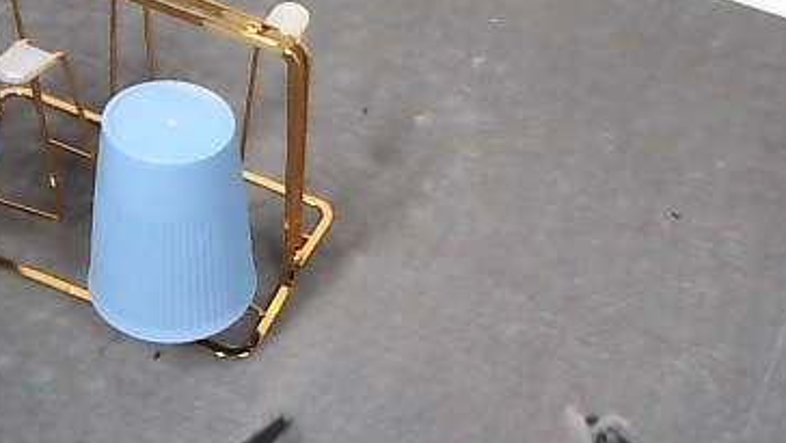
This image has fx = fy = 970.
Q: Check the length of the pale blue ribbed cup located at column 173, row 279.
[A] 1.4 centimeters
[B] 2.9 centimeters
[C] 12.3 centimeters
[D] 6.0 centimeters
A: C
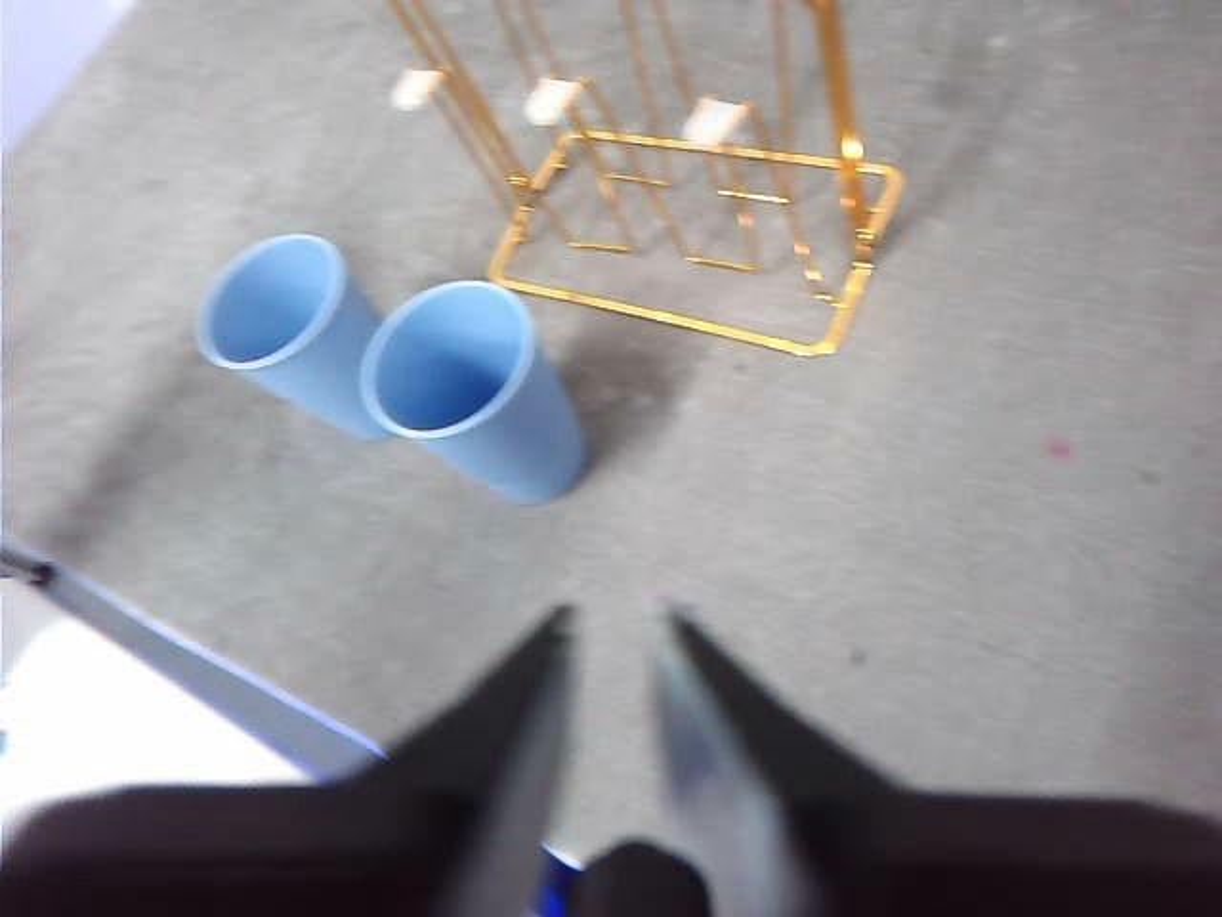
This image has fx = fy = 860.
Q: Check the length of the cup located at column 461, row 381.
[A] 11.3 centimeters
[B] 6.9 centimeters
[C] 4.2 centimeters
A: A
